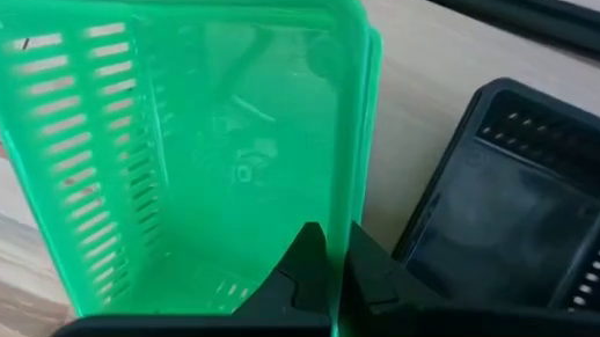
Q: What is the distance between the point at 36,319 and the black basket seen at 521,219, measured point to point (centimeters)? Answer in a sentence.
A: Measured in 3D, the distance from the point at 36,319 to the black basket seen at 521,219 is 38.1cm.
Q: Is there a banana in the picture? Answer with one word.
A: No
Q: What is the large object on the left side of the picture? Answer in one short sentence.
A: It is a green plastic basket with slotted sides.
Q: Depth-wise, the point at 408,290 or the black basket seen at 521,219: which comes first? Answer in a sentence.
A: Of the point at 408,290 and the black basket seen at 521,219, nearest the camera position is the point at 408,290.
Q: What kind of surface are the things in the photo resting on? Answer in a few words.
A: A pale wood-look surface
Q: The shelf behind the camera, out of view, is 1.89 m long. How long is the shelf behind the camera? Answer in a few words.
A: 1.89 m
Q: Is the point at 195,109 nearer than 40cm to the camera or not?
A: Yes.
